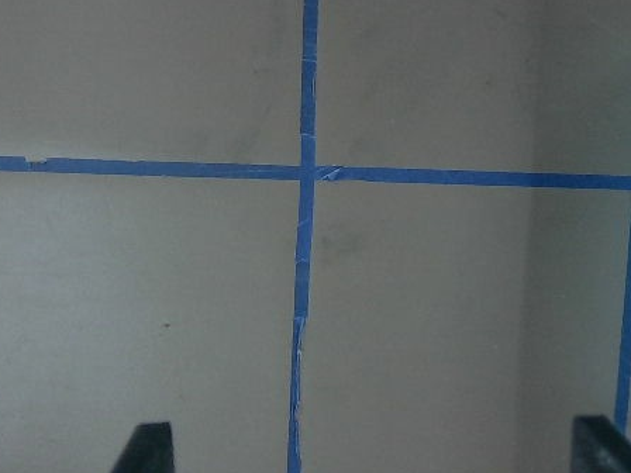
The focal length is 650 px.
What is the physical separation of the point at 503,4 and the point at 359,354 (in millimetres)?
262

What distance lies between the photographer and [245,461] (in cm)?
48.0

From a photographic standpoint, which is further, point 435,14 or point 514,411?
point 514,411

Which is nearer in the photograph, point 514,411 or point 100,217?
point 100,217

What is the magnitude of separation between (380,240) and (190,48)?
0.603 ft

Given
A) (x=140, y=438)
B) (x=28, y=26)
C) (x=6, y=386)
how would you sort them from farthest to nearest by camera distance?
(x=6, y=386), (x=28, y=26), (x=140, y=438)

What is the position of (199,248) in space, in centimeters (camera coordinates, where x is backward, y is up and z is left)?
(-45.4, -0.8, 8.0)

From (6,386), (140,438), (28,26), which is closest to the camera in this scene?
(140,438)

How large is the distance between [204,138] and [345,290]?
0.472 feet

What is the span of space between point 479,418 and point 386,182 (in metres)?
0.187

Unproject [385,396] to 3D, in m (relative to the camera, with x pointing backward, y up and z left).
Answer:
(-0.477, -0.115, -0.050)

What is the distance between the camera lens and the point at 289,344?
468 millimetres

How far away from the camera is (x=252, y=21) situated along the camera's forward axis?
43.0 cm

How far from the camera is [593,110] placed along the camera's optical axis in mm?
450

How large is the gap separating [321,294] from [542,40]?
0.764 ft

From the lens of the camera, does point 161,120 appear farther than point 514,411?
No

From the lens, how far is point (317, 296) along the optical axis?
0.463 meters

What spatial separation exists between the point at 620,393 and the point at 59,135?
1.435 feet

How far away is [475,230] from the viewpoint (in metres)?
0.460

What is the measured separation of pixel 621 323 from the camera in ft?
1.561

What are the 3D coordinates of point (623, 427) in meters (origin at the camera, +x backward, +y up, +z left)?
(-0.489, -0.141, -0.227)

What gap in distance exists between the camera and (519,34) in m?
0.439

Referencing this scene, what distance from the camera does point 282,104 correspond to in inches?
17.32
